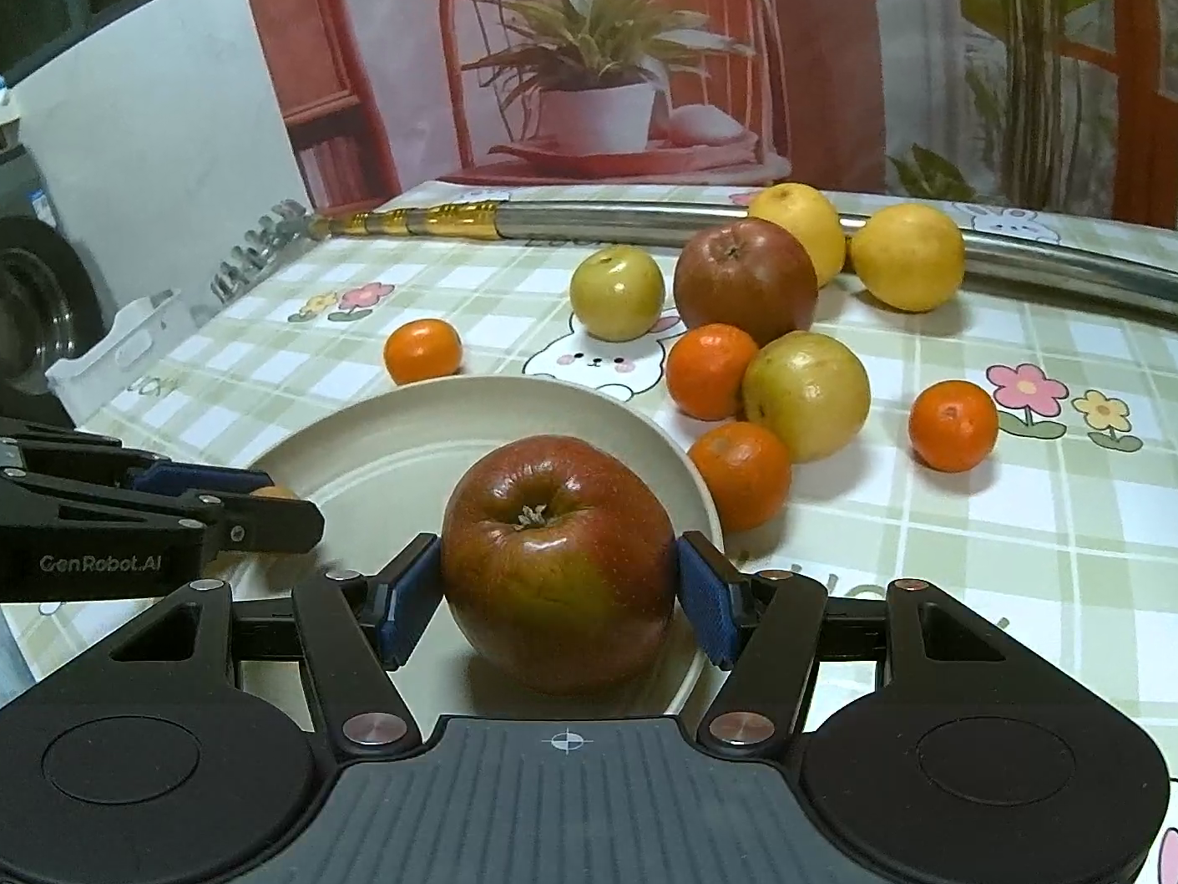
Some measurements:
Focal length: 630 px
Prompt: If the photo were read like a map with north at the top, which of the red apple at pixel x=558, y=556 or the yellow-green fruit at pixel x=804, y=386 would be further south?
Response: The red apple.

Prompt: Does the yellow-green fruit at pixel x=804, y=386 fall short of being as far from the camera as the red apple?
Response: No.

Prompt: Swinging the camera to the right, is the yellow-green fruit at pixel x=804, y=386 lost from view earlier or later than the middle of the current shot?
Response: Later.

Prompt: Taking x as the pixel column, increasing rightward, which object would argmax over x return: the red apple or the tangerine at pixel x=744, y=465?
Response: The tangerine.

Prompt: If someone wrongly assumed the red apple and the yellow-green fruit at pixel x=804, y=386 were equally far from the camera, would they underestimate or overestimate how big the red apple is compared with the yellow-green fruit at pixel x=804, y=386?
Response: Overestimate.

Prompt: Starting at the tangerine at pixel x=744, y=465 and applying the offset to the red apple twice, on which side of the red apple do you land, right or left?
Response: Left.

